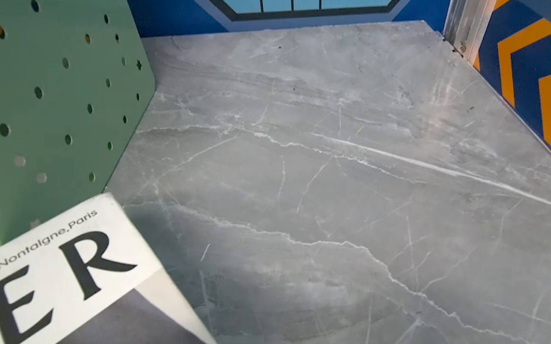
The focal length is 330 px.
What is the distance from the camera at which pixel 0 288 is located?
16.0 cm

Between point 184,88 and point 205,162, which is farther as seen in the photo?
point 184,88

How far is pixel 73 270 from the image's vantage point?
0.162 meters

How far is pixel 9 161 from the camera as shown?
0.180m

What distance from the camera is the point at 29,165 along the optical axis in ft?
0.631

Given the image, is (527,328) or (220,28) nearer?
(527,328)

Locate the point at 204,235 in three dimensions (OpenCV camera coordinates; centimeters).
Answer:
(-4.4, 3.9, 22.1)

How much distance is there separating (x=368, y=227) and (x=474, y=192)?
0.088m

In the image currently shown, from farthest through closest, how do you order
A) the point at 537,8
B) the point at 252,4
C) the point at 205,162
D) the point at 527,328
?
the point at 252,4
the point at 537,8
the point at 205,162
the point at 527,328

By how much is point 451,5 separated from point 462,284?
0.391m

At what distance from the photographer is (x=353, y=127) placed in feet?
0.931

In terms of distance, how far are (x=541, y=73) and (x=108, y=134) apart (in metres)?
0.416

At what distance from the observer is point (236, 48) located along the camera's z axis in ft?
1.293

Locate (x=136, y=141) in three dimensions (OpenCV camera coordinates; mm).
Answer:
(-109, -22, 292)

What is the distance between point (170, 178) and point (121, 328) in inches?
5.14

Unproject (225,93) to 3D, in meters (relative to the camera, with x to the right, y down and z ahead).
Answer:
(-0.045, -0.069, 0.332)

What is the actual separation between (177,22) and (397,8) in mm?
277

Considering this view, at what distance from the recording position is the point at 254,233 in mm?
217

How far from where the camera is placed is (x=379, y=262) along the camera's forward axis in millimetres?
193

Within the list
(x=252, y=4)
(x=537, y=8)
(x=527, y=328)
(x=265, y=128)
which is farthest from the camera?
(x=252, y=4)

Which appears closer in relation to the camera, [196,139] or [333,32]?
[196,139]

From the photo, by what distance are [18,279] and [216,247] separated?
9.1cm

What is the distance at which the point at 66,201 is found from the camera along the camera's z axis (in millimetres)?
217
